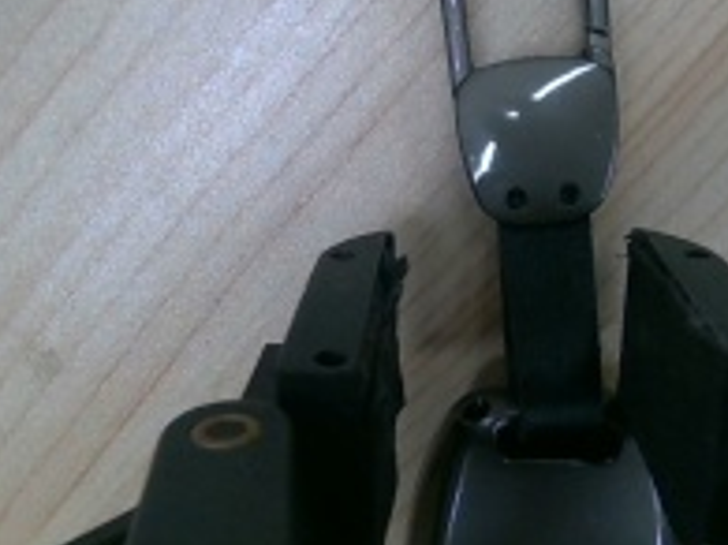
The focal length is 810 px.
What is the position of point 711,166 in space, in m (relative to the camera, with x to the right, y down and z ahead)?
(0.048, -0.015, 0.109)

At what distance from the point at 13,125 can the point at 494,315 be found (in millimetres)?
75

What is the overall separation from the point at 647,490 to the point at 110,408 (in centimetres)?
8.2

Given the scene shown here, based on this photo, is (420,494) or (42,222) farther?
(42,222)

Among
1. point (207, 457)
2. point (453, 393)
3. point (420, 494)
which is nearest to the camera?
point (207, 457)

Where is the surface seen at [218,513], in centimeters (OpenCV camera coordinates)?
(-1.1, 1.8, 6.2)

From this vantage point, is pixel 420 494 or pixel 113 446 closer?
pixel 420 494

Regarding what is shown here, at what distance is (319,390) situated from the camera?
72mm

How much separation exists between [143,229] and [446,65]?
50mm

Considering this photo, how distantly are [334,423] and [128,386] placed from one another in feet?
0.213

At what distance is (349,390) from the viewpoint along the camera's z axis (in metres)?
0.072

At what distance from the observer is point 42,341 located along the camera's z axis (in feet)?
0.422

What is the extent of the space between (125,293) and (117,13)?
0.040 metres

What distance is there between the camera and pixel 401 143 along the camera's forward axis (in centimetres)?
11.4

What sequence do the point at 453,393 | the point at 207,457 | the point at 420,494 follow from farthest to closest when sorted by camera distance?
the point at 453,393 > the point at 420,494 > the point at 207,457

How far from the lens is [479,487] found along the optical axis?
0.300 ft

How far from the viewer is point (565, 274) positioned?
8.9cm

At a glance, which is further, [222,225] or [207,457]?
[222,225]

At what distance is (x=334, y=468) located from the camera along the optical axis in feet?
0.246

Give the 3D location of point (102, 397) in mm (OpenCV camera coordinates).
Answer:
(-40, 19, 130)

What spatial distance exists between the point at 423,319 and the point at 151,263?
4.1cm

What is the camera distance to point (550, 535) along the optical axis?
9.0 cm

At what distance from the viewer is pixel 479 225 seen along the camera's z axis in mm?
115
